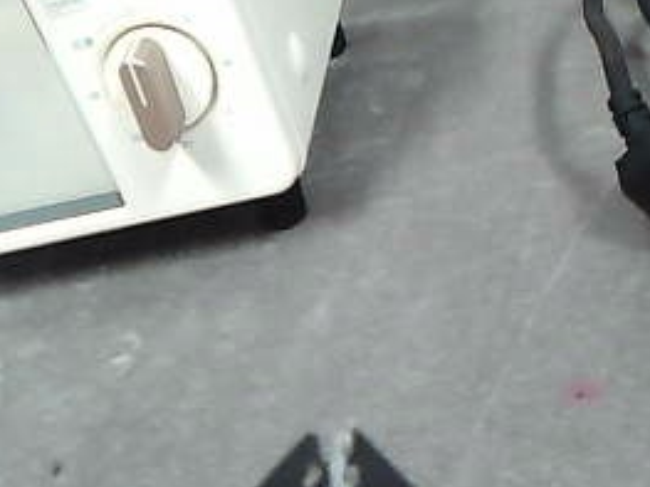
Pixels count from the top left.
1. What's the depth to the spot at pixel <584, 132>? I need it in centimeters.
40.3 cm
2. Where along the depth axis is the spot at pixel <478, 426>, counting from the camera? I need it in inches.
11.7 in
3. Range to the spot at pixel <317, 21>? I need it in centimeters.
44.1 cm
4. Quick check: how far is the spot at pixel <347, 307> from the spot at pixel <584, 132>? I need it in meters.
0.115 m
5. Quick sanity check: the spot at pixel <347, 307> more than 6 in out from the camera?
yes
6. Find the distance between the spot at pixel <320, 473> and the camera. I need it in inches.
4.5 in
